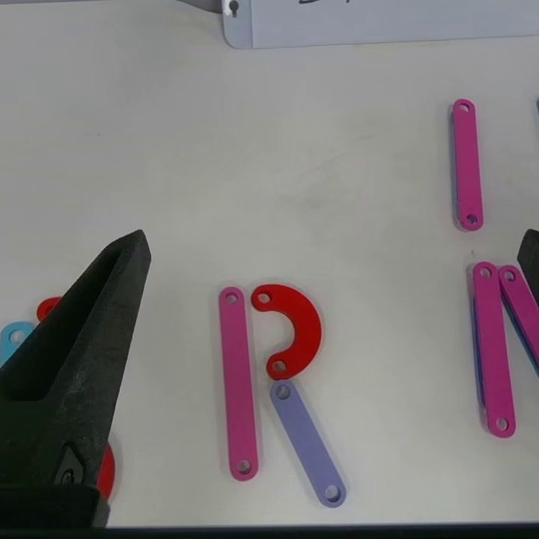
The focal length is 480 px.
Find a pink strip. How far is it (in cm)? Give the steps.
Location: (236, 371)
Edges: (231, 287), (244, 480)
Size in the image = √((244 − 231)² + (480 − 287)²) = 193 px
Physical size ≈ 12.9 cm
Depth = focal length × physical size / size in the image = 480 × 12.9 / 193 = 32.1 cm
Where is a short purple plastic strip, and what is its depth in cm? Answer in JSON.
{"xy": [533, 337], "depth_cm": 36.3}
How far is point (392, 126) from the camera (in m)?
0.43
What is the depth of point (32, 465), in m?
0.07
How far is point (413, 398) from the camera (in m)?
0.34
